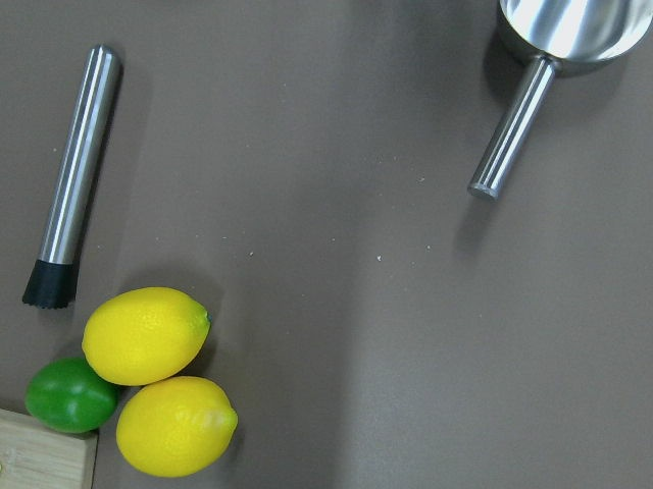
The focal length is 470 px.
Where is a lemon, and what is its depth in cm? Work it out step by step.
Pixel: (146, 333)
Endpoints: (86, 355), (207, 314)
Span in pixels = sqrt((207 - 86)^2 + (355 - 314)^2) = 128 px
Actual span ≈ 8.4 cm
Depth = focal length * actual span / span in pixels = 470 * 8.4 / 128 = 30.8 cm
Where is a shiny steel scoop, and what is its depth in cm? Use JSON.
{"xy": [558, 36], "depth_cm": 31.0}
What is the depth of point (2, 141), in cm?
39.0
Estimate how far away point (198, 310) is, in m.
0.334
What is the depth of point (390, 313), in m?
0.347
